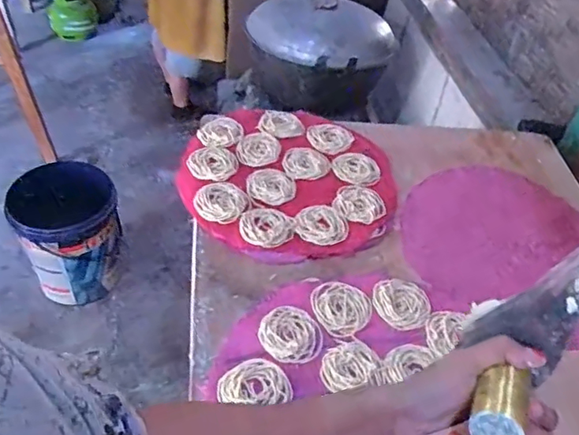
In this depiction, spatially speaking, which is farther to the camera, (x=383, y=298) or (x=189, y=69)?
(x=189, y=69)

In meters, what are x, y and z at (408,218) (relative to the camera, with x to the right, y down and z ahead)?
(0.180, 0.001, 0.832)

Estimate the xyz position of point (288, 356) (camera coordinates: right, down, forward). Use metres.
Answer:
(-0.001, 0.161, 0.633)

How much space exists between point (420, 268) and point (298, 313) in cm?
20.0

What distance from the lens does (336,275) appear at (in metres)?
0.731

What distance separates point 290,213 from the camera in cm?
80.5

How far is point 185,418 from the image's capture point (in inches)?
16.19

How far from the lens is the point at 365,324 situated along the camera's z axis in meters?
0.677

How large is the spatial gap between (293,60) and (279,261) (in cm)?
93.0

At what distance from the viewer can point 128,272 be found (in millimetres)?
1783

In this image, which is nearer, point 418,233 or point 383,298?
point 383,298

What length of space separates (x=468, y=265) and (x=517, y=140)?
1.176 feet

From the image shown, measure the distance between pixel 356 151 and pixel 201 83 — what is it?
5.506ft

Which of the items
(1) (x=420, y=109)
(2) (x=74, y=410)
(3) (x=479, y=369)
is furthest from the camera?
(1) (x=420, y=109)

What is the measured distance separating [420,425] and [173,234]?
154.5 centimetres

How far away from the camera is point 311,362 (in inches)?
24.85

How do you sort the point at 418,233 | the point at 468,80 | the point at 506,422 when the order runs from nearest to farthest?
the point at 506,422 < the point at 418,233 < the point at 468,80

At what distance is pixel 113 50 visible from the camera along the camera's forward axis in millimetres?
2589

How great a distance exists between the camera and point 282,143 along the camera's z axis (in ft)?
2.967

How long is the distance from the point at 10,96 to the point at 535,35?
2067 mm

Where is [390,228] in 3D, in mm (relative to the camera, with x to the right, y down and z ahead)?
(149, 16, 807)

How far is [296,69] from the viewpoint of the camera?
1.545 meters

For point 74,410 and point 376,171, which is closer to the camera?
point 74,410
